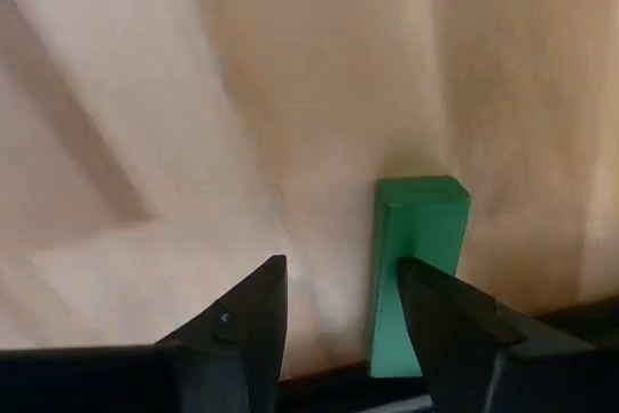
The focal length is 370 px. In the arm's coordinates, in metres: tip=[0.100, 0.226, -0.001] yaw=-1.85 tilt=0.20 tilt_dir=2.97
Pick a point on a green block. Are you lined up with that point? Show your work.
Green block: pixel (416, 231)
Where the gripper would land: (350, 242)
Offset right in the image ≈ 0.017 m
Offset up in the image ≈ 0.014 m
Image right, in the arm's axes = (cos(yaw), sin(yaw)) = (cos(-1.85), sin(-1.85)) = (-0.276, -0.961)
Image up, in the arm's axes = (-sin(yaw), cos(yaw)) = (0.961, -0.276)
Move = offset right * image right + offset up * image up = 0.017 * (-0.276, -0.961) + 0.014 * (0.961, -0.276) = (0.009, -0.020) m
New position = tip + move = (0.100, 0.226) + (0.009, -0.020) = (0.109, 0.206) m
Distance to move = sqrt(0.009^2 + (-0.020)^2) = 0.022 m
Lined up (within 0.02 m)? 0.022 >= 0.02, so no
